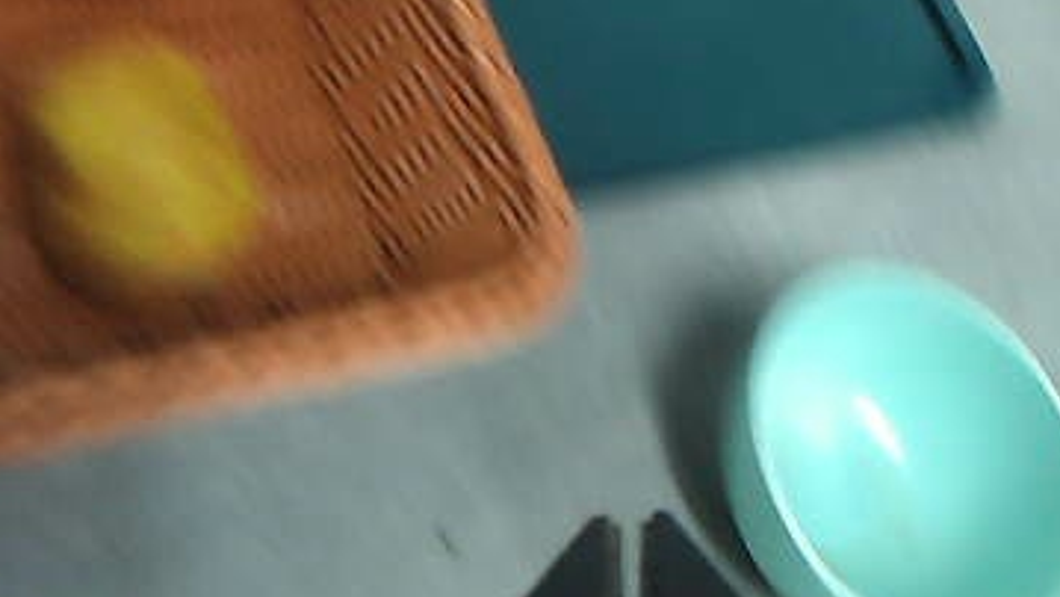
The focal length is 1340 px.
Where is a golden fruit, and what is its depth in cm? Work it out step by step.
Position in the image: (143, 164)
Edge pixels: (104, 48), (176, 298)
Size in pixels = sqrt((176 - 104)^2 + (298 - 48)^2) = 260 px
Actual size: about 6.5 cm
Distance from the camera = focal length * actual size / size in pixels = 1340 * 6.5 / 260 = 33.5 cm
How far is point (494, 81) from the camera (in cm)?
37.7
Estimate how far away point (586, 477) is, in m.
0.406
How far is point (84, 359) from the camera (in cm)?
34.8
